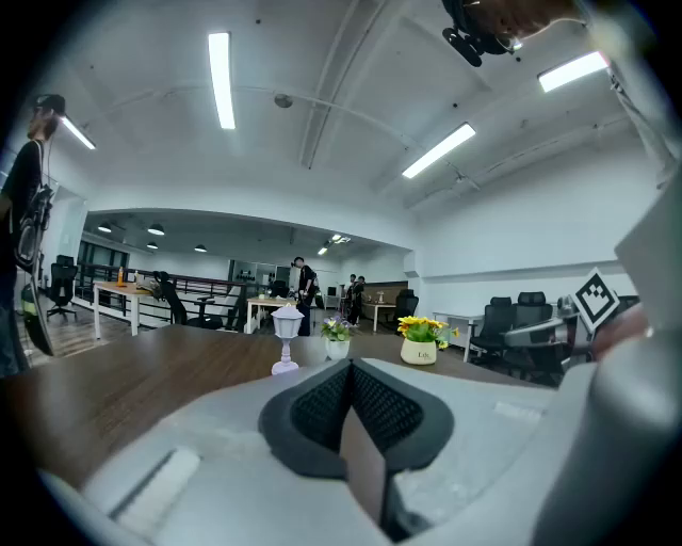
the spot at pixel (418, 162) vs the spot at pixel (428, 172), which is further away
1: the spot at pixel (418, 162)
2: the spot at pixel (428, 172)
2: the spot at pixel (428, 172)
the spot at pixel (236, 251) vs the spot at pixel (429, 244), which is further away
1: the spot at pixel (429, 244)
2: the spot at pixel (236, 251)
2: the spot at pixel (236, 251)
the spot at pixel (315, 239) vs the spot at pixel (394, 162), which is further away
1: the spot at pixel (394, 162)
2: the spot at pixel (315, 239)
2: the spot at pixel (315, 239)
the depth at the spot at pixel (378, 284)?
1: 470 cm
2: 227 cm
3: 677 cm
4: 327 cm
1: 470 cm
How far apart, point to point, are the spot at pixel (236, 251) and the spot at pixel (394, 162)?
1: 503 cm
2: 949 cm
1: 503 cm
